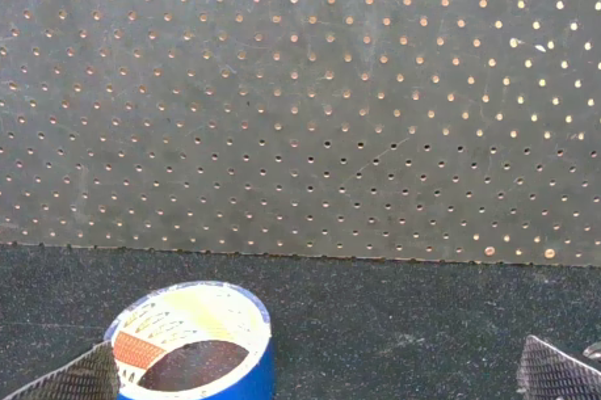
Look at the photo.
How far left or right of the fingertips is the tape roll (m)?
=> 0.078 meters to the left
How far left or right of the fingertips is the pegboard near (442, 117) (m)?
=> 0.088 meters to the right
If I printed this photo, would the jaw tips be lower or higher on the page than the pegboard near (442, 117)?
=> lower
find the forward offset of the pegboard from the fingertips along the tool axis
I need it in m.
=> 0.247 meters
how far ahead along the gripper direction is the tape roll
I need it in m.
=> 0.145 meters
